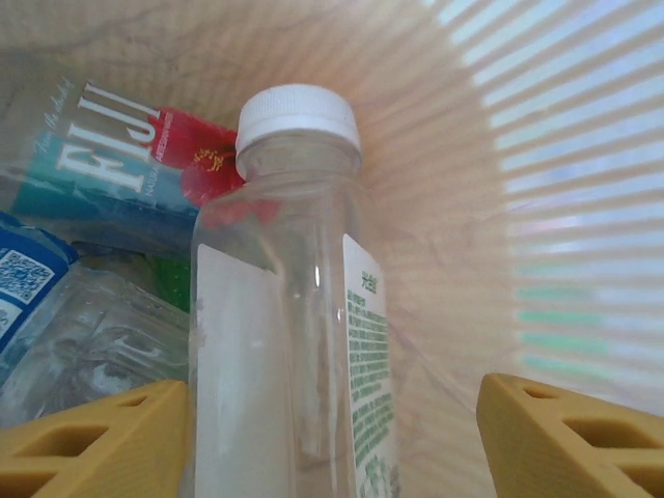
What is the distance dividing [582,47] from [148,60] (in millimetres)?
121

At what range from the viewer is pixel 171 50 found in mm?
124

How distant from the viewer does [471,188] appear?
110 millimetres

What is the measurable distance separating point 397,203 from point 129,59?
0.10 metres

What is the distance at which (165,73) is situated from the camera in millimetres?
135

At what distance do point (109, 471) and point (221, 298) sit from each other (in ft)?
0.14

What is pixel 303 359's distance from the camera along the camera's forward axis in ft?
0.30

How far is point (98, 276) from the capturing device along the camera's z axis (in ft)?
0.40

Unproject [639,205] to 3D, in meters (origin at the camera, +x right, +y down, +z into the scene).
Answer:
(0.061, -0.008, 0.078)

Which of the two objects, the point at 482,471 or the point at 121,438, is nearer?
the point at 121,438

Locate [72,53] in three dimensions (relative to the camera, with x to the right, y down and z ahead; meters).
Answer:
(-0.081, -0.061, 0.127)

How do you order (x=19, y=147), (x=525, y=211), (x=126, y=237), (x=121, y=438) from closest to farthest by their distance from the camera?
(x=121, y=438) < (x=525, y=211) < (x=19, y=147) < (x=126, y=237)

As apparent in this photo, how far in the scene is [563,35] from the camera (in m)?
0.08

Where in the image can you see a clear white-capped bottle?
(296, 311)

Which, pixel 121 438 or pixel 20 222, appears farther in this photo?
pixel 20 222

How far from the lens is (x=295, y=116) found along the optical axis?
11.8 cm

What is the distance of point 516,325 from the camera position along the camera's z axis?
0.10 meters

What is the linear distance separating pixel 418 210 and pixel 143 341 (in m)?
0.10
